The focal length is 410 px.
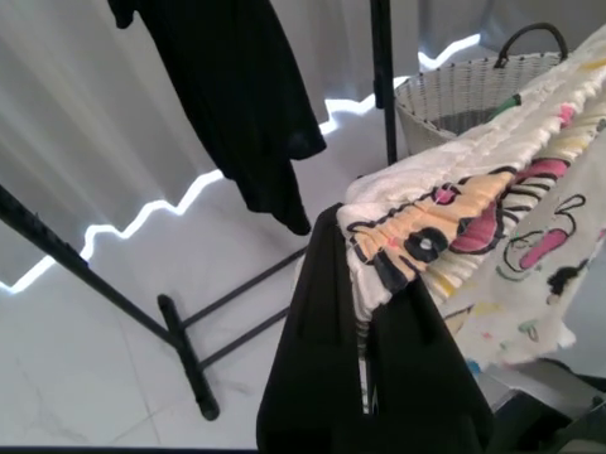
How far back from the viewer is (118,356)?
1136mm

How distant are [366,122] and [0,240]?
1136 mm

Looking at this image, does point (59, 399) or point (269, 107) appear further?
point (59, 399)

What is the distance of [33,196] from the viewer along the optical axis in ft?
3.47

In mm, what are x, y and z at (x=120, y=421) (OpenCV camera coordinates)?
(-453, 486, 1028)

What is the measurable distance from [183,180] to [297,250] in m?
0.39

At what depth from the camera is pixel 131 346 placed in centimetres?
114.7

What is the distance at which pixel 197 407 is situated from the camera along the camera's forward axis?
1.02 m

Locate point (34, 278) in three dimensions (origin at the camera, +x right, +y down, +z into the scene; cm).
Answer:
(-74.3, 14.2, 115.5)

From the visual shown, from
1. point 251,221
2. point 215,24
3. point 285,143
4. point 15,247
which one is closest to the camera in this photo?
point 215,24

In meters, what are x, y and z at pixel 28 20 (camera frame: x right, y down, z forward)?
(-0.542, -0.409, 0.828)

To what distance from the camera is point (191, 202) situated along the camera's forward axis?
4.418ft

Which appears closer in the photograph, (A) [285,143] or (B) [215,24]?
(B) [215,24]

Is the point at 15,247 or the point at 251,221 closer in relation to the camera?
the point at 15,247

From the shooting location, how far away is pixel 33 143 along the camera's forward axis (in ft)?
3.20

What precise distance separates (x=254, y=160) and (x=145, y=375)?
69.3 cm

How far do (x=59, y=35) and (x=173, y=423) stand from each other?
2.977 ft

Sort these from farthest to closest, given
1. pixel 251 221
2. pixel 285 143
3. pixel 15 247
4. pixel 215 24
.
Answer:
pixel 251 221, pixel 15 247, pixel 285 143, pixel 215 24

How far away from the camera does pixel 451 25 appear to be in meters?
1.38

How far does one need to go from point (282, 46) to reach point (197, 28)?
0.12 m

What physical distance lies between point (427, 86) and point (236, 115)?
20.52 inches

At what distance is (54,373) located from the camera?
1134 mm

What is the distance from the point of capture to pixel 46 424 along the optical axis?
3.468 feet
